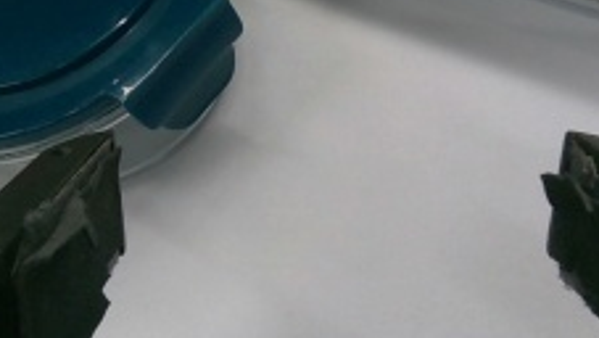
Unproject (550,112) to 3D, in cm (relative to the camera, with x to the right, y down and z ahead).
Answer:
(9.4, -2.2, 21.6)

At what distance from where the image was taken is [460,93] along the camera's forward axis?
0.227 m

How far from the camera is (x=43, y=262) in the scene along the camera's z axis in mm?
71

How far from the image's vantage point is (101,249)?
0.289 feet

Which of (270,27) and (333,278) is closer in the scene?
(333,278)

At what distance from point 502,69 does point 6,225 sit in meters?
0.203

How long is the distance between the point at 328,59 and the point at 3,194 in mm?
186

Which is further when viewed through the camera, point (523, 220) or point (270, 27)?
point (270, 27)

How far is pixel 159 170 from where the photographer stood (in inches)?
9.34

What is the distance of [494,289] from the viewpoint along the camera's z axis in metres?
0.192

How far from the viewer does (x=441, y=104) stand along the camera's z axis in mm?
227

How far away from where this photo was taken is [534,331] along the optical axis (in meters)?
0.184

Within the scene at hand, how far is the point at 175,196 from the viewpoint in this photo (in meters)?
0.230

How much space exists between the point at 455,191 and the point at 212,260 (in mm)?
92

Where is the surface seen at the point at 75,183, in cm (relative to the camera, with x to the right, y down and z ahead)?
(-3.2, 0.2, 8.1)

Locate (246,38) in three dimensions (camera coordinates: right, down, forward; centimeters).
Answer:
(-2.5, -6.1, 26.2)

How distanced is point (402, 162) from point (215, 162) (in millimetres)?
75

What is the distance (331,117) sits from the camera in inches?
9.20

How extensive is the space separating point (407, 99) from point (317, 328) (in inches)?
3.80
